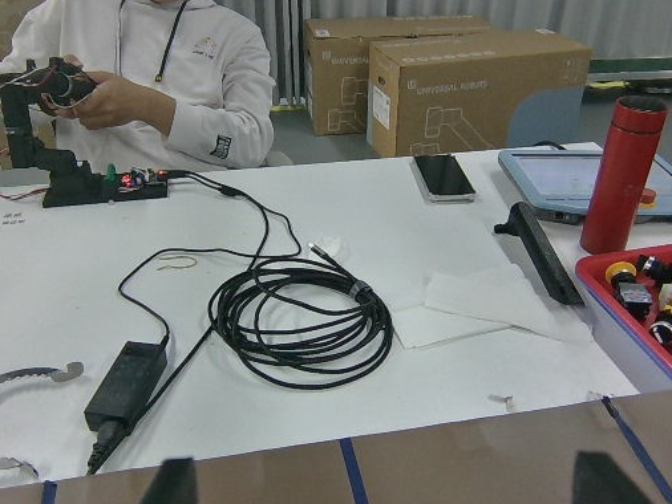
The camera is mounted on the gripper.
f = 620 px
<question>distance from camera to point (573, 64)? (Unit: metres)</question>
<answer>About 2.700 m.</answer>
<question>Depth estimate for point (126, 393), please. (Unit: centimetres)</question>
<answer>About 63.1 cm.</answer>
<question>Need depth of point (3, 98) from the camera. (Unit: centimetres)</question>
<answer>About 96.2 cm.</answer>
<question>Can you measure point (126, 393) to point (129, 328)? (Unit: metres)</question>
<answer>About 0.141 m.</answer>
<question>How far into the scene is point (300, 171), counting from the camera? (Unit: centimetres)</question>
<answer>About 111.2 cm.</answer>
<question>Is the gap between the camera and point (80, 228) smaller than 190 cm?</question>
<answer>Yes.</answer>
